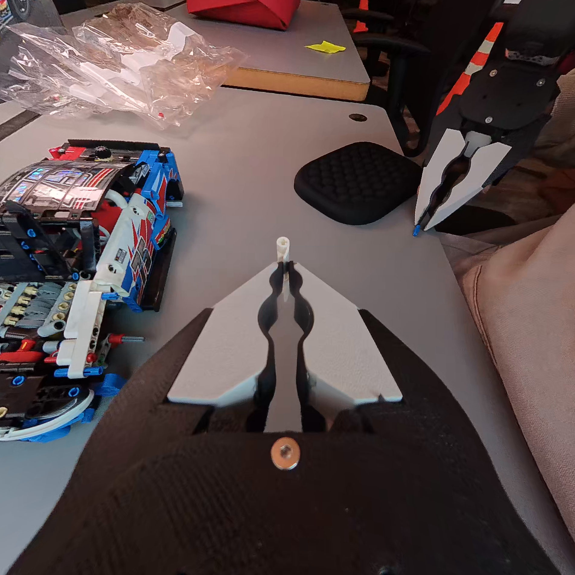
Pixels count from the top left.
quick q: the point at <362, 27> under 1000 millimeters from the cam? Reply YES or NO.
NO.
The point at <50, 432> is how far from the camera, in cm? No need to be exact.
Close to 14 centimeters.
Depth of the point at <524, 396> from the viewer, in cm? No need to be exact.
I'd say 15 centimeters.
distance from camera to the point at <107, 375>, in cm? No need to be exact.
That's 15 centimeters.
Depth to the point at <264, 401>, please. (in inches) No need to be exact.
3 inches.
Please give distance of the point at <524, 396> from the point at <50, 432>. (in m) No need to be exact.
Close to 0.28 meters.
